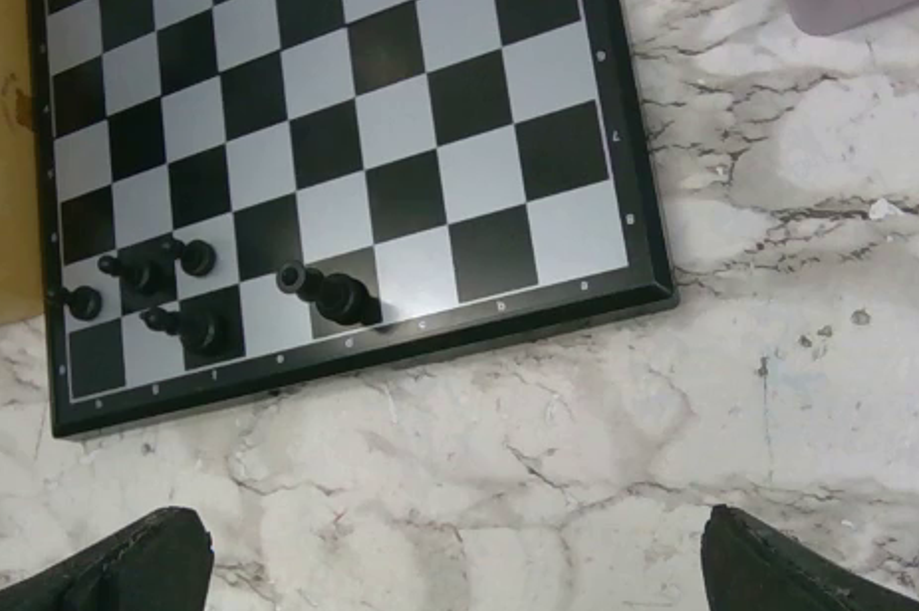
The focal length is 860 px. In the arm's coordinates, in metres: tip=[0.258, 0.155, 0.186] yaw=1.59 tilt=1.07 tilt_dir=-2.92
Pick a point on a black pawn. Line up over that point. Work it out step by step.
Black pawn: at (332, 292)
Spot straight below the gripper: (638, 537)
Gap right in the image ~ -0.109 m
Gap up in the image ~ 0.095 m
Image right, in the arm's axes = (cos(yaw), sin(yaw)) = (cos(1.59), sin(1.59)) = (-0.019, 1.000)
Image up, in the arm's axes = (-sin(yaw), cos(yaw)) = (-1.000, -0.019)
Move = gap right * image right + gap up * image up = -0.109 * (-0.019, 1.000) + 0.095 * (-1.000, -0.019) = (-0.093, -0.111) m
New position = tip + move = (0.258, 0.155) + (-0.093, -0.111) = (0.165, 0.044) m
Length of the move = sqrt((-0.093)**2 + (-0.111)**2) = 0.145 m
Lined up to begin with (within 0.02 m)? 0.145 >= 0.02, so no
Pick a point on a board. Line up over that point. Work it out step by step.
Board: at (338, 102)
Spot straight below the gripper: (638, 537)
Gap right in the image ~ -0.111 m
Gap up in the image ~ 0.176 m
Image right, in the arm's axes = (cos(yaw), sin(yaw)) = (cos(1.59), sin(1.59)) = (-0.019, 1.000)
Image up, in the arm's axes = (-sin(yaw), cos(yaw)) = (-1.000, -0.019)
Move = gap right * image right + gap up * image up = -0.111 * (-0.019, 1.000) + 0.176 * (-1.000, -0.019) = (-0.174, -0.114) m
New position = tip + move = (0.258, 0.155) + (-0.174, -0.114) = (0.084, 0.041) m
Length of the move = sqrt((-0.174)**2 + (-0.114)**2) = 0.208 m
Lined up to begin with (within 0.02 m)? 0.208 >= 0.02, so no
